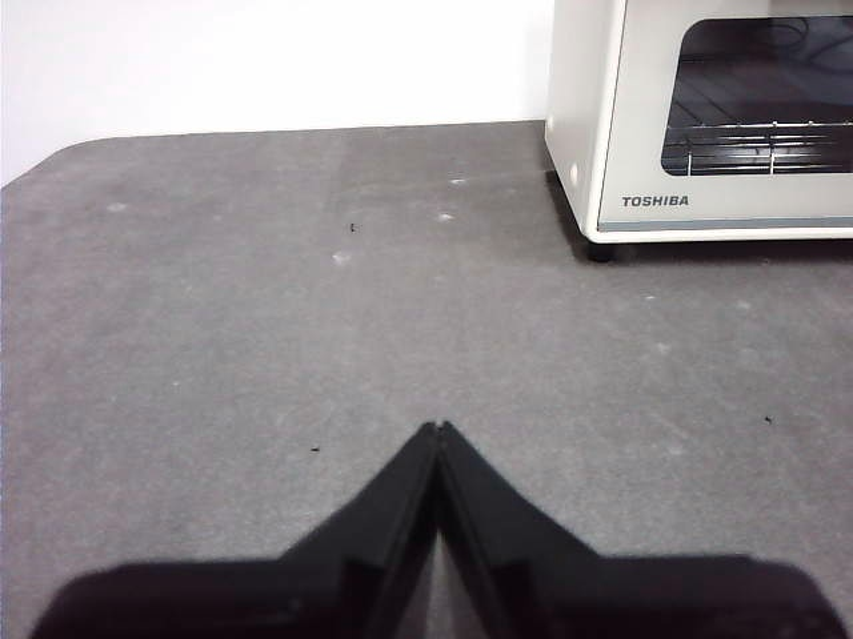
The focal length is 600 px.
<question>Tell me the sideways distance I'd have to cover to line up with the oven seen at 639,119.
A: left 11.6 centimetres B: right 11.6 centimetres</question>
<answer>B</answer>
<question>find the forward offset of the oven seen at 639,119 from the fingertips along the tool axis
A: 10.0 centimetres B: 26.6 centimetres C: 16.3 centimetres</question>
<answer>B</answer>
<question>Does the hand have to go higher or lower in its camera image to point at the oven seen at 639,119?
A: up B: down</question>
<answer>A</answer>
